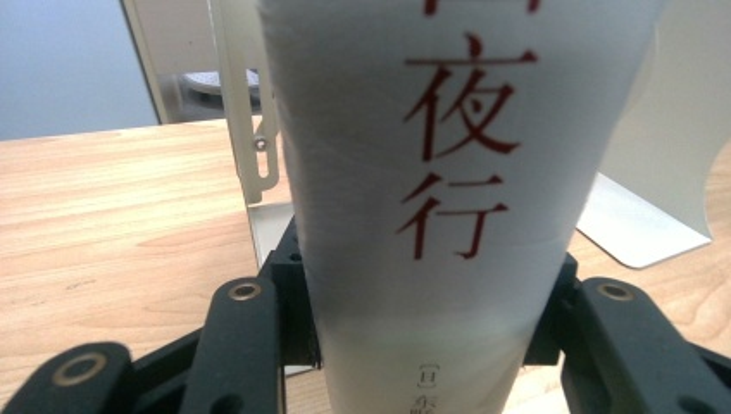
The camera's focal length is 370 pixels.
Measured in 3D, the distance from the spot at pixel (178, 92) to the spot at pixel (93, 309) is 1.760 meters.
Measured in 3D, the distance from the spot at pixel (30, 368) to the spot at pixel (699, 266) is 0.390 meters.
Seen from the camera, the spot at pixel (30, 368) lies at a depth of 0.171 meters.
The scene depth at the spot at pixel (699, 266) is 0.250 meters.
Depth-wise, of the spot at pixel (19, 261) and the spot at pixel (178, 92), the nearer is the spot at pixel (19, 261).
Seen from the camera, the spot at pixel (133, 326) lies at a depth of 0.191 meters.
